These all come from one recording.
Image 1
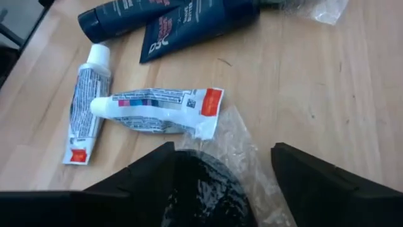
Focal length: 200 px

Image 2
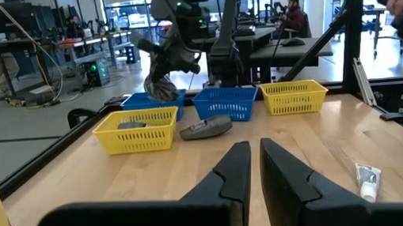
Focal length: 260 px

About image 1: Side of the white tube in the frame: left.
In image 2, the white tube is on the right.
